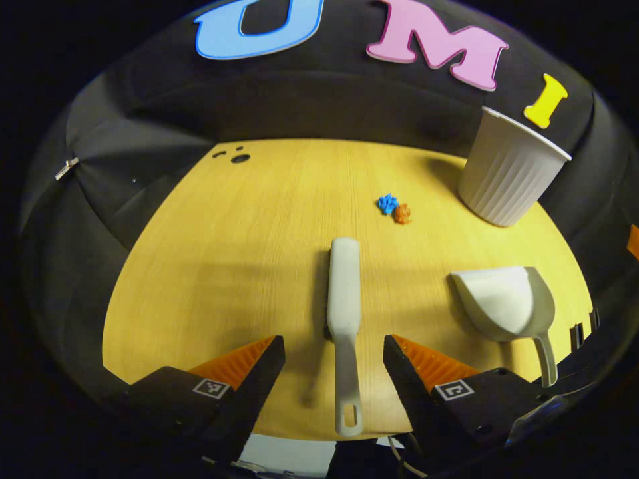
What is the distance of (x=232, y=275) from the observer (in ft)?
0.944

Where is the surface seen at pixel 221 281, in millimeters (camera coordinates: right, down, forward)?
(-142, 67, 280)

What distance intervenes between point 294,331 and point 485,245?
0.381m

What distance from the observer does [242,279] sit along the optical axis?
0.283m

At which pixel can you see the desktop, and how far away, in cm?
[252, 266], 29.8 cm

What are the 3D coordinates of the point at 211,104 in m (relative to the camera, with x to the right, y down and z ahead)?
(-0.304, -0.422, 0.414)

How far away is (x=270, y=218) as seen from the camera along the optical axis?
0.361 m

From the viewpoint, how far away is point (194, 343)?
0.215 meters

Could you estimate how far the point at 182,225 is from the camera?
35.1 centimetres

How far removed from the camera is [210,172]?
467 millimetres

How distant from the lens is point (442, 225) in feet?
1.169

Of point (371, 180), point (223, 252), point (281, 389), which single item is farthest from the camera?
point (371, 180)

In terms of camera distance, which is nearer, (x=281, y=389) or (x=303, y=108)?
(x=281, y=389)

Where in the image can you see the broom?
(343, 299)

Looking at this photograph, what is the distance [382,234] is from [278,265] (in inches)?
6.92

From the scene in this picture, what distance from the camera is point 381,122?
1.575 ft

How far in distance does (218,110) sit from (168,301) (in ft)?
1.810

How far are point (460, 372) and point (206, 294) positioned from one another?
305mm

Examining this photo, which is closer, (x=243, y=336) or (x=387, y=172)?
(x=243, y=336)
